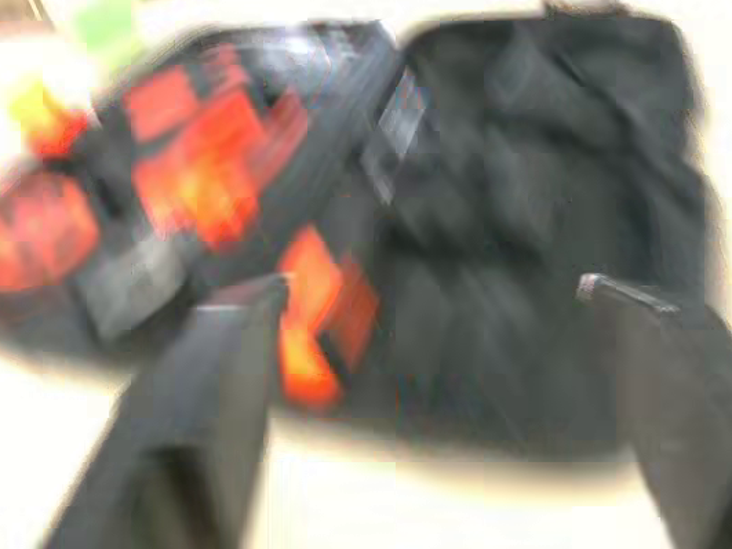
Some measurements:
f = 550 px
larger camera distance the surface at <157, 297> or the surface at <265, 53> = surface at <265, 53>
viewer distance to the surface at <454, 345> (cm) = 16
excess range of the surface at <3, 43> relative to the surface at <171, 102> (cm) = 16
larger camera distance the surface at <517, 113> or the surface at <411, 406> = surface at <517, 113>
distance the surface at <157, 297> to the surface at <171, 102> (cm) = 14
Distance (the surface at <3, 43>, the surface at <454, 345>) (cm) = 46
